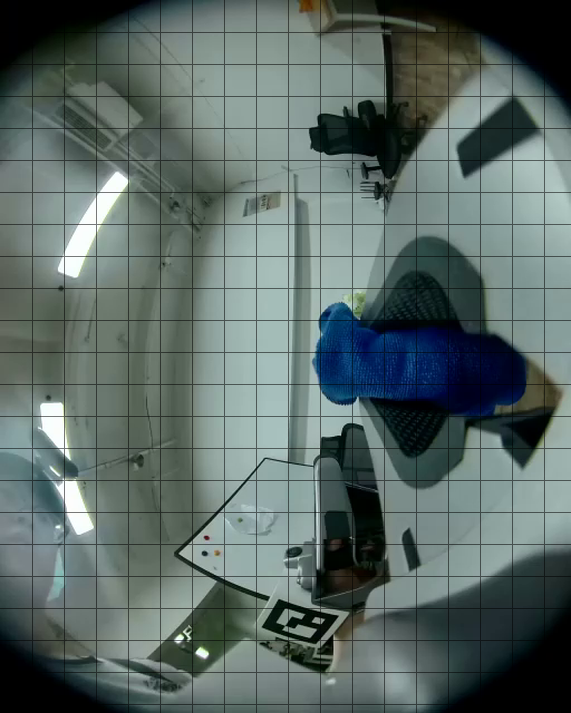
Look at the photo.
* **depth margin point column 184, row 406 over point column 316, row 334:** 0.27 metres
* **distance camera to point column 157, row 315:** 1.80 metres
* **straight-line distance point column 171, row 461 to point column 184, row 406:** 0.88 metres
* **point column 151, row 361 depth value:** 1.75 metres
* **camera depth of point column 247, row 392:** 1.71 metres
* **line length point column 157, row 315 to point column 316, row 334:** 1.93 metres
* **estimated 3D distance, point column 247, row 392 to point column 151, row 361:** 1.27 metres
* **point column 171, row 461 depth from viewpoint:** 1.89 metres
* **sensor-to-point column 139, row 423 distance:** 1.63 metres
